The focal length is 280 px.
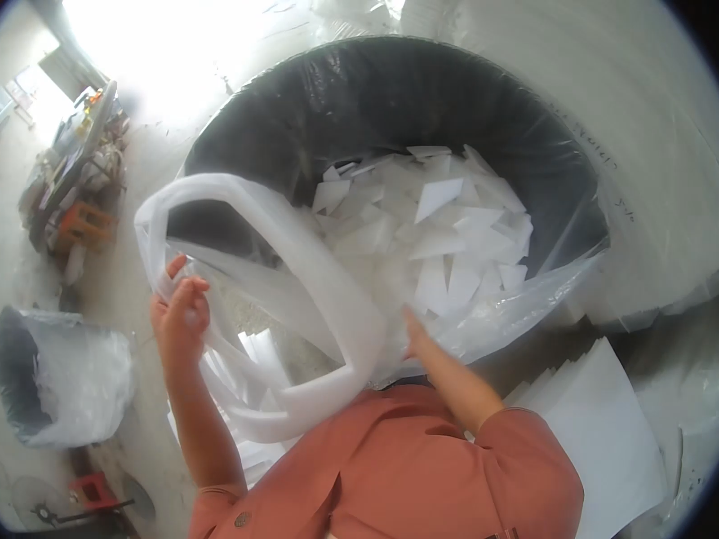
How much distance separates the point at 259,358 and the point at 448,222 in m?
0.938

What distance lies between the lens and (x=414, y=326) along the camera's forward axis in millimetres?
598

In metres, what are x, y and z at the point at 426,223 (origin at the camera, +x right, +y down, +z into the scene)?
(0.215, -0.146, 0.863)

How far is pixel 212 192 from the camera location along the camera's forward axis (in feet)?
1.425

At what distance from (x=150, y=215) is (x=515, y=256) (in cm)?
95.8

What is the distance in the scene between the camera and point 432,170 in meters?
0.933

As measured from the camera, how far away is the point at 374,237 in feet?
3.139

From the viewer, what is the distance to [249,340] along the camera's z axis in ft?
3.922

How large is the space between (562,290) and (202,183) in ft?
2.645

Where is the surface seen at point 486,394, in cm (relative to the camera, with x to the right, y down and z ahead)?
(22.4, 21.5, 40.8)

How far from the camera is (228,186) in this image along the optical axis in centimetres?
46.9

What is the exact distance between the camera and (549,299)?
54.4 centimetres

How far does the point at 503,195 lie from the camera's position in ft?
2.672

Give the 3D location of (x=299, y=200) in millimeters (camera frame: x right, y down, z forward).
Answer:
(-241, -282, 1086)

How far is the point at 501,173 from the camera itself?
825 mm
